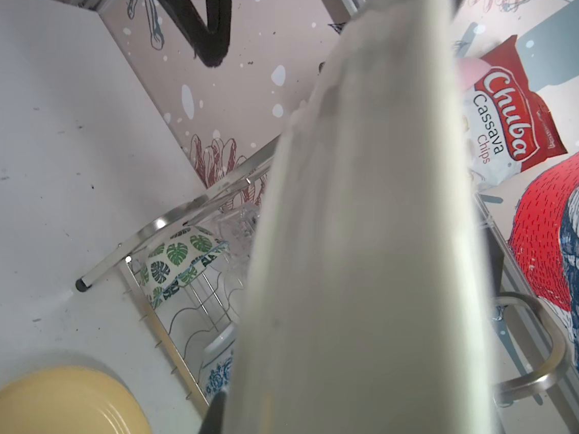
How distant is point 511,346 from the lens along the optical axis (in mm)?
698

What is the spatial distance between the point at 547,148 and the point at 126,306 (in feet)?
2.101

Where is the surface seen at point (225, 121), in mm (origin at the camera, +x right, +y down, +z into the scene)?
(-138, -189, 711)

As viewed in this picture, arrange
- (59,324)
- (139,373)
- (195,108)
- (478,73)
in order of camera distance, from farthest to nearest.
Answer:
(195,108), (478,73), (139,373), (59,324)

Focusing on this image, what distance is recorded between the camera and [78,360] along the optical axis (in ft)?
1.144

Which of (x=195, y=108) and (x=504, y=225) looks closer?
(x=504, y=225)

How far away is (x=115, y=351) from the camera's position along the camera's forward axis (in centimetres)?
38.9

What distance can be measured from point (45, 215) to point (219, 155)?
39.4 centimetres

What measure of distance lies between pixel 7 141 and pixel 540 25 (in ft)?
2.518

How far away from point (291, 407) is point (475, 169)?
0.547 meters

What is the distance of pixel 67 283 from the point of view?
1.228 ft

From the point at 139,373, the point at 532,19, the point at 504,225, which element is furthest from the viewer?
the point at 504,225

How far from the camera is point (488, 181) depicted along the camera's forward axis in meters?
0.540

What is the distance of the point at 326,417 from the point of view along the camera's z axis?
0.219 ft

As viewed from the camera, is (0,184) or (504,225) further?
(504,225)

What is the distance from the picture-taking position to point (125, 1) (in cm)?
68.2

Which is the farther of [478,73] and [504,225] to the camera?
[504,225]

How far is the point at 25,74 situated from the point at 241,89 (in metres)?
0.367

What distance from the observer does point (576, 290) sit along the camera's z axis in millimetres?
647

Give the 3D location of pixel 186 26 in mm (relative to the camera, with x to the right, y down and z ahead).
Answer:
(-44, -75, 139)

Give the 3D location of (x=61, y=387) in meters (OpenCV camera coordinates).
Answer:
(-0.217, 0.151, 0.308)

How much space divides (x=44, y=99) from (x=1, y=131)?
0.095 meters

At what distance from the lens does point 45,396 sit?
29.8 cm
